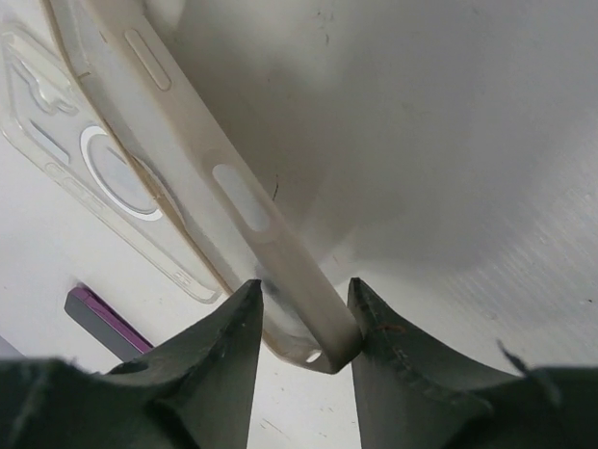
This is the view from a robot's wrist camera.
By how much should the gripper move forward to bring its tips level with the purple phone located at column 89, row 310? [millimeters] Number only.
90
